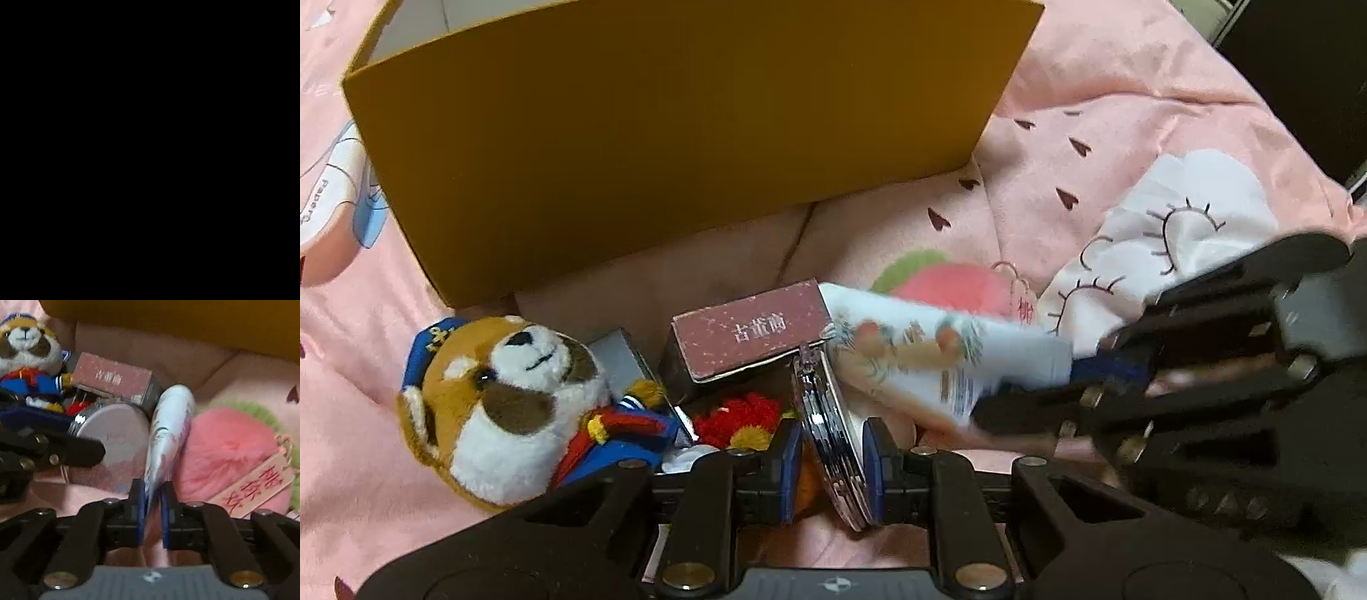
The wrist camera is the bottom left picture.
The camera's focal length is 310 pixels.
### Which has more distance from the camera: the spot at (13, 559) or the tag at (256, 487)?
the tag at (256, 487)

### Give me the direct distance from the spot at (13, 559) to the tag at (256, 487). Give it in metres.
around 0.139 m

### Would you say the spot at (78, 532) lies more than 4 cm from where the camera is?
yep

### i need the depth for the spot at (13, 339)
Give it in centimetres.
around 21.1 cm

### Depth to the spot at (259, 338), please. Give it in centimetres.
around 21.0 cm

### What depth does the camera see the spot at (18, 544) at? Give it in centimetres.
around 7.2 cm

